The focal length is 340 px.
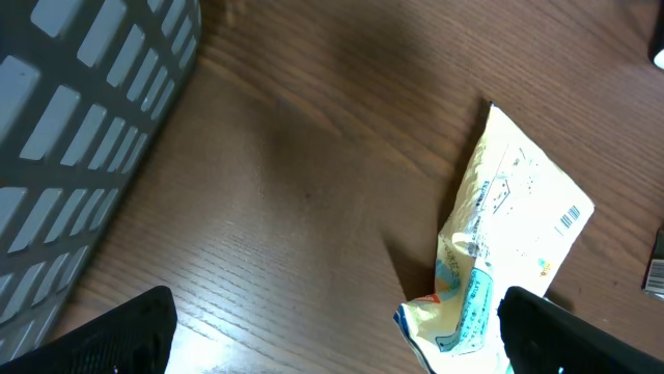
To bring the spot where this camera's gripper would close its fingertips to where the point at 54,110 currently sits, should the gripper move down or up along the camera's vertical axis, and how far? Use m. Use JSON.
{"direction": "up", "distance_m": 0.059}

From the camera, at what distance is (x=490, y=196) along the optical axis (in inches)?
9.44

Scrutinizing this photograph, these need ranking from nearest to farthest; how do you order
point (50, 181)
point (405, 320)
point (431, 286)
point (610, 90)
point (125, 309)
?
point (125, 309), point (50, 181), point (405, 320), point (431, 286), point (610, 90)

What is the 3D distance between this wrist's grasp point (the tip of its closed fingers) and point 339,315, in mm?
184

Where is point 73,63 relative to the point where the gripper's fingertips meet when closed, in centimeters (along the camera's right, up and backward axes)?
(-8.6, 7.5, -1.5)

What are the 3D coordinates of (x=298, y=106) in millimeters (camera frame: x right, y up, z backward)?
(-29, 65, -270)

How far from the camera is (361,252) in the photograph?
0.893ft

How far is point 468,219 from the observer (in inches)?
9.45

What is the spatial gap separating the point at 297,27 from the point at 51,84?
0.667ft

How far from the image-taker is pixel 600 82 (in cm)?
32.3

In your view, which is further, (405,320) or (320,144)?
(320,144)

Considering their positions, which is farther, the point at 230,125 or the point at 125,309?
the point at 230,125

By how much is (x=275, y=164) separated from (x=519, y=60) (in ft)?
0.794

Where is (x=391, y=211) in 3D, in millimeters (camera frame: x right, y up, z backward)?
(47, -20, -279)

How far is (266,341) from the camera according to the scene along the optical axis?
256 millimetres

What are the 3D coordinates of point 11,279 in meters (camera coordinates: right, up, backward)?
(-0.130, -0.037, -0.134)

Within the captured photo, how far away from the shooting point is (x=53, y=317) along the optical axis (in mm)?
200

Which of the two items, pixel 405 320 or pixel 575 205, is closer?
pixel 405 320

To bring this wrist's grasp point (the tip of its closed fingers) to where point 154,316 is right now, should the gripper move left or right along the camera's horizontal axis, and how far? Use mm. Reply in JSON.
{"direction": "left", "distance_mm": 46}

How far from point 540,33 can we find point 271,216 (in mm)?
299

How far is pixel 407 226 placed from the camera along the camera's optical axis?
28.0cm

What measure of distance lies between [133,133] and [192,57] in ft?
0.228

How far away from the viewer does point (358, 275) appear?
0.271m

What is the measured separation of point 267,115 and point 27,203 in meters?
0.168

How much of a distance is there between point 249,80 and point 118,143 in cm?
12.1

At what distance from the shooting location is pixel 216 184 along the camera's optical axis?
0.256 meters

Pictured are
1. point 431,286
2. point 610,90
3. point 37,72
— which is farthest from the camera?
point 610,90
